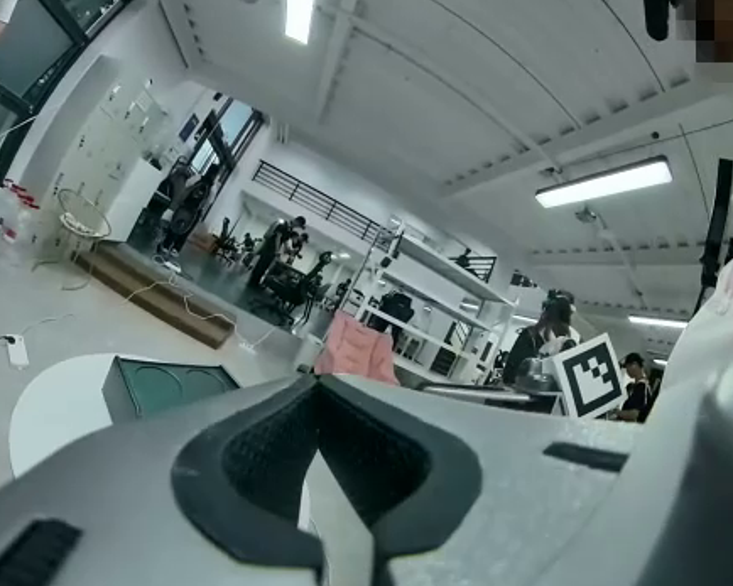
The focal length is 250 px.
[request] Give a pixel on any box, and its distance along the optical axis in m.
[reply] (161,389), 0.33 meters
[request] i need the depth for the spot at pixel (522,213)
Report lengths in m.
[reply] 3.14 meters
